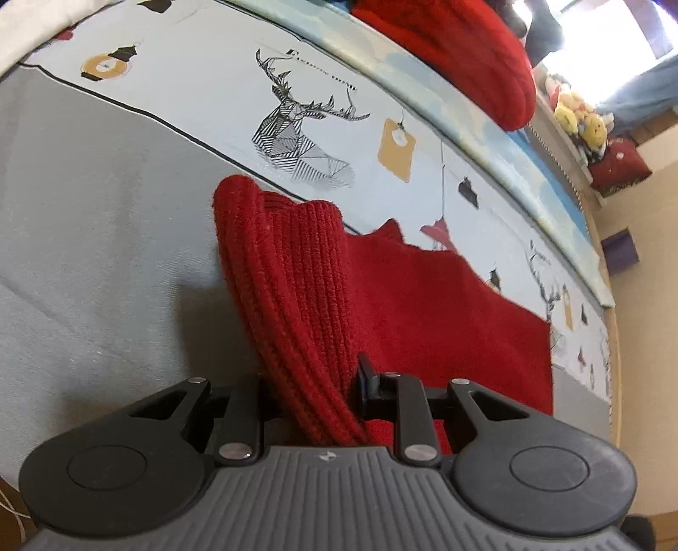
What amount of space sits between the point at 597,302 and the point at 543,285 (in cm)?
62.0

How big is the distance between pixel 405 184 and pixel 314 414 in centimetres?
35.9

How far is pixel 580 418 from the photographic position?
53.6cm

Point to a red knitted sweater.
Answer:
(445, 305)

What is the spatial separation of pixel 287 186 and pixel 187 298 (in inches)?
5.69

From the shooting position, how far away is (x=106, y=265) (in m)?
0.18

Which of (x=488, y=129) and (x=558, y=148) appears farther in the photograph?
(x=558, y=148)

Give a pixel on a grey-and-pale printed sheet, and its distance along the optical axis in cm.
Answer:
(106, 237), 19.0 cm

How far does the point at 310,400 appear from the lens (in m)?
0.10

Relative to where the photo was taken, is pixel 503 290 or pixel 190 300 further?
pixel 503 290

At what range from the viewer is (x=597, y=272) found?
0.93 meters

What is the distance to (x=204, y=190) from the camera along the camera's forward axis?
24.5 centimetres

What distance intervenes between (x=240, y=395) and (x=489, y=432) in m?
0.07

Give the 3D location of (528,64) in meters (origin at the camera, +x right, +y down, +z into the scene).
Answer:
(0.508, -0.560, 0.539)

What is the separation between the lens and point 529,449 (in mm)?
54

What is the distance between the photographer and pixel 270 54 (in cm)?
34.9

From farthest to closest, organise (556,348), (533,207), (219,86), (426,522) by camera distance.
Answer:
(533,207), (556,348), (219,86), (426,522)

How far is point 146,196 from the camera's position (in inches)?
8.48

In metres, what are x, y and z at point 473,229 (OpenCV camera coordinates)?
(0.227, -0.085, 0.457)
